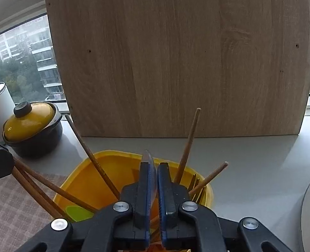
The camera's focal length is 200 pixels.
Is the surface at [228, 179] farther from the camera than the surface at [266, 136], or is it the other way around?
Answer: Farther: the surface at [266, 136]
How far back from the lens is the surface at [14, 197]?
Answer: I'd estimate 32.9cm.
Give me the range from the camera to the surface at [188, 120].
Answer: About 40.8cm from the camera.
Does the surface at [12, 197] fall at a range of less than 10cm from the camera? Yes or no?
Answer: No
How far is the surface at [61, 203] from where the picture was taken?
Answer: The camera is 17.9cm from the surface at [61, 203].
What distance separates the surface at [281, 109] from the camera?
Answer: 36.1cm, roughly.
